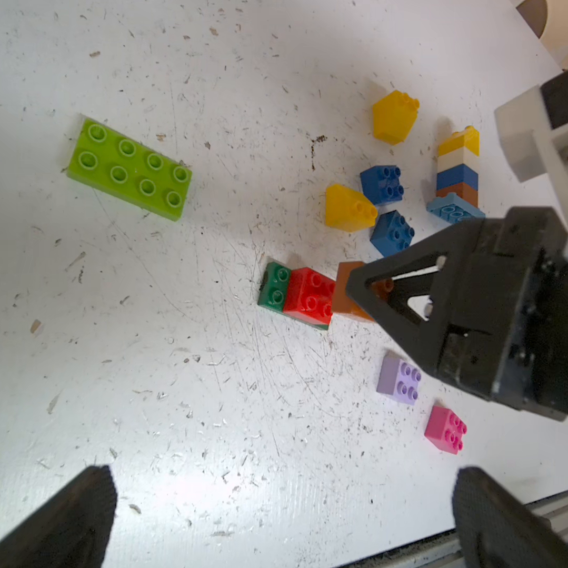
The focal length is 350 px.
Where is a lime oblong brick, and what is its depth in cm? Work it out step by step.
Pixel: (112, 164)
Endpoints: (120, 198), (142, 145)
Size in pixels = √((142 - 120)² + (198 - 145)²) = 57 px
True size ≈ 3.3 cm
Depth = focal length · true size / size in pixels = 350 · 3.3 / 57 = 20.3 cm
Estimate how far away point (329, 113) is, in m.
0.314
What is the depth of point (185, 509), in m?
0.217
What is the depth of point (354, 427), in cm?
30.2
